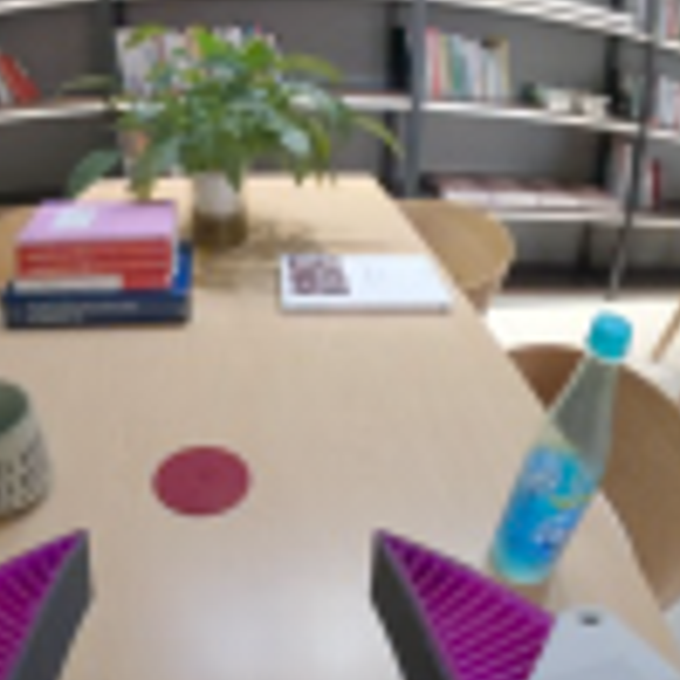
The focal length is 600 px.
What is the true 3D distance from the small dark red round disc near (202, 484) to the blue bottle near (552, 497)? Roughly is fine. 30 cm.
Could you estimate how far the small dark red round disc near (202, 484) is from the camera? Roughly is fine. 52 cm.
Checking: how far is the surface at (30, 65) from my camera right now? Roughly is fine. 196 cm.
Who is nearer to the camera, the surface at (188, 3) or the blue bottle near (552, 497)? The blue bottle near (552, 497).
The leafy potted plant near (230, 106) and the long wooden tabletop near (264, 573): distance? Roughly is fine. 63 cm.
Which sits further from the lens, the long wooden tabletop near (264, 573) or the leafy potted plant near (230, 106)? The leafy potted plant.
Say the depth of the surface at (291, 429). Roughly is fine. 60 cm.
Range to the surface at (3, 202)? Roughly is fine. 212 cm.
